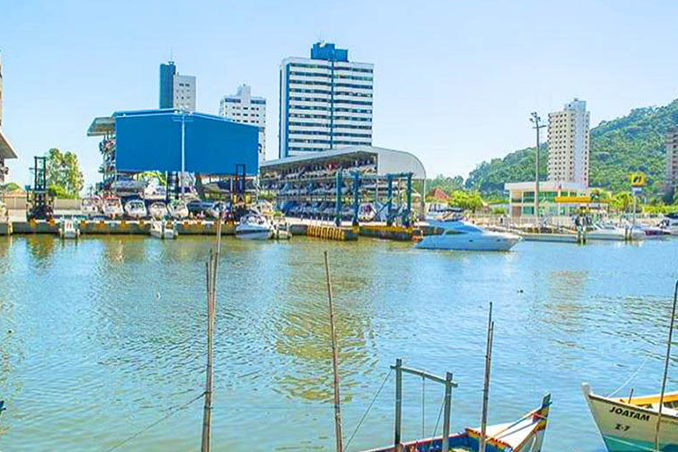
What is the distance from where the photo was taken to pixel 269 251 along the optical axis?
6835 cm

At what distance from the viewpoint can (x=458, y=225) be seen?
76.7 m

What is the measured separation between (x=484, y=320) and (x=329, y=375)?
41.0ft

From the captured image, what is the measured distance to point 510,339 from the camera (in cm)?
2888

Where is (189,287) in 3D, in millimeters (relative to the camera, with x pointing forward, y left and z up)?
(41273, 8016, -3298)

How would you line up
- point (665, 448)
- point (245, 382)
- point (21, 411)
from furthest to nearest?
point (245, 382)
point (21, 411)
point (665, 448)

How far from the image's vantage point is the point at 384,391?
2054 cm

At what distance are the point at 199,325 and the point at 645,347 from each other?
16.8 metres

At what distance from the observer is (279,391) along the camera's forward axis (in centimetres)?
2051

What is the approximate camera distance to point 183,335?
90.5 feet

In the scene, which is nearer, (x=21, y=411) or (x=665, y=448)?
(x=665, y=448)

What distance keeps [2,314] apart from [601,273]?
40508 millimetres

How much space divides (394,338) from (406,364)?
394cm

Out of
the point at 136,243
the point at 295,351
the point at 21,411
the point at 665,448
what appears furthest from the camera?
the point at 136,243

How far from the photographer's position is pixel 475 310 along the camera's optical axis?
117 ft

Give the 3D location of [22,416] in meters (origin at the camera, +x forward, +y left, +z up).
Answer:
(17.81, 7.28, -4.39)

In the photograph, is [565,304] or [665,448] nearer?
[665,448]

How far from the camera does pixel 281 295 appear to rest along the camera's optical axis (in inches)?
1534

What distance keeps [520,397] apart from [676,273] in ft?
138

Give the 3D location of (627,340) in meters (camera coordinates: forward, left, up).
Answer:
(28.93, -11.07, -4.41)

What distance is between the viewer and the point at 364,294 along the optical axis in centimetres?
4013

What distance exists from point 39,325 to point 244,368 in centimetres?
1041

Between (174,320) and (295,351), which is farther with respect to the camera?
(174,320)
